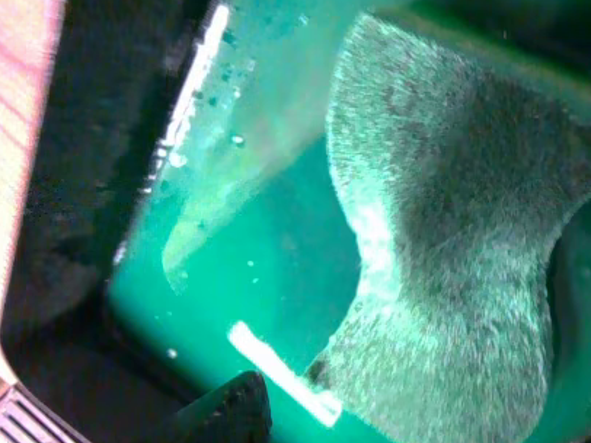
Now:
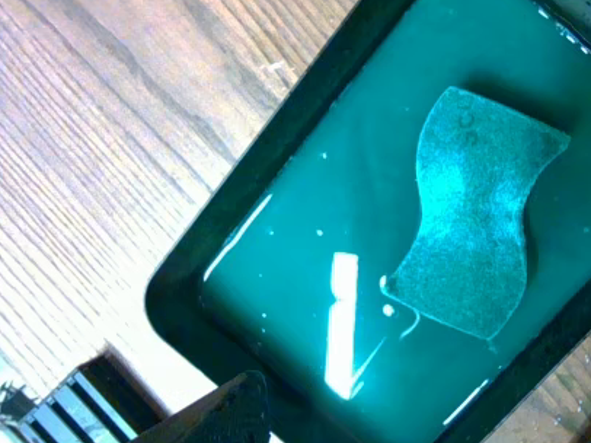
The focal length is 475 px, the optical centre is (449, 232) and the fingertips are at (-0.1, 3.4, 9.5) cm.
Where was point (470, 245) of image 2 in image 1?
[433, 341]
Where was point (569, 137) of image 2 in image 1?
out of view
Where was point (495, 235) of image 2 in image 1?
[486, 316]
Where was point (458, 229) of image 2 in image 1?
[408, 311]
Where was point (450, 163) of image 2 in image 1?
[381, 189]
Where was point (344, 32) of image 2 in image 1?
out of view
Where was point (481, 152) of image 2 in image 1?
[436, 171]
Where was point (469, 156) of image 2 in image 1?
[413, 180]
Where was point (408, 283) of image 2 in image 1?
[341, 375]
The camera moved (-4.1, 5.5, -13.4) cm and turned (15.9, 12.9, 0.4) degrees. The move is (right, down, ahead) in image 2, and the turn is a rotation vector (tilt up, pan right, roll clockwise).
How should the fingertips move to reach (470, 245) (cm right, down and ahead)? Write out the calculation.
Match in image 1: (433, 341)
Lens distortion: small
Corrected for the turn = (433, 341) rotated by (-15.9, -12.9, -0.4) degrees = (316, 502)
Parallax in y = 502 - 245 = 257 px
Pixels from centre = 502 - 232 = 270 px
Depth = (focal length * move down - pixels from centre * move ahead) / parallax = (475 * 5.5 - 270 * (-13.4)) / 257 = (2612.5 - (-3618)) / 257 = 6230.5 / 257 = 24.2 cm
Right of the camera = (x - centre x) * depth / focal length = (470 - 449) * 24.2 / 475 = 1.1 cm
Down from the camera = (y - centre y) * depth / focal length = (245 - 232) * 24.2 / 475 = 0.7 cm
Offset = (right, down, depth) - fingertips = (1.1, 0.7, 24.2) - (-0.1, 3.4, 9.5) = (1.2, -2.7, 14.7) cm
Between the fingers? no
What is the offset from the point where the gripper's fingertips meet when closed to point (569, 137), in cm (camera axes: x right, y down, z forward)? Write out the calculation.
Match in image 1: out of view, so can't triangulate
Depth by eye ≈ 24.0 cm
Right of the camera = (x - centre x) * depth / focal length = (569 - 449) * 24.0 / 475 = 6.1 cm
Down from the camera = (y - centre y) * depth / focal length = (137 - 232) * 24.0 / 475 = -4.8 cm
Offset = (right, down, depth) - fingertips = (6.1, -4.8, 24.0) - (-0.1, 3.4, 9.5) = (6.2, -8.2, 14.5) cm
Between the fingers? no
